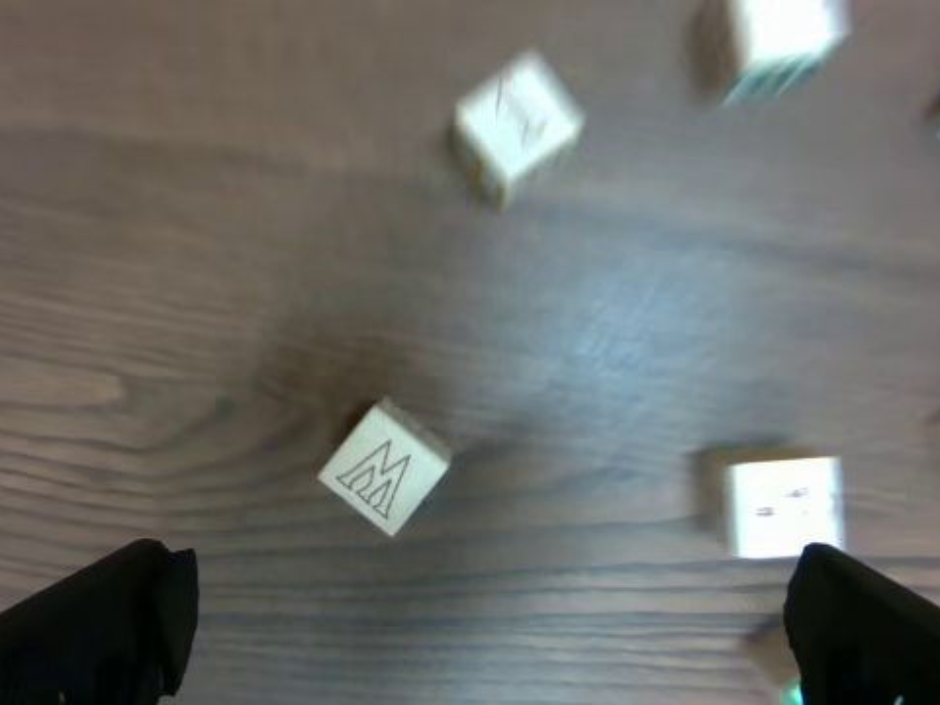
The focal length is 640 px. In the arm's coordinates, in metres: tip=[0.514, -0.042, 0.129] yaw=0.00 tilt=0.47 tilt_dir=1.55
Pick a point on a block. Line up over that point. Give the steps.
Block: at (384, 469)
Spot straight below the gripper: (461, 453)
Offset right in the image ≈ -0.024 m
Offset up in the image ≈ 0.000 m
Image right, in the arm's axes = (cos(yaw), sin(yaw)) = (cos(0.00), sin(0.00)) = (1.000, 0.000)
Image up, in the arm's axes = (-sin(yaw), cos(yaw)) = (0.000, 1.000)
Move = offset right × image right + offset up × image up = -0.024 × (1.000, 0.000) + 0.000 × (0.000, 1.000) = (-0.024, 0.000) m
New position = tip + move = (0.514, -0.042) + (-0.024, 0.000) = (0.490, -0.042) m
Distance to move = √((-0.024)² + 0.000²) = 0.024 m
Lined up before the move (within 0.02 m)? 0.024 ≥ 0.02, so no
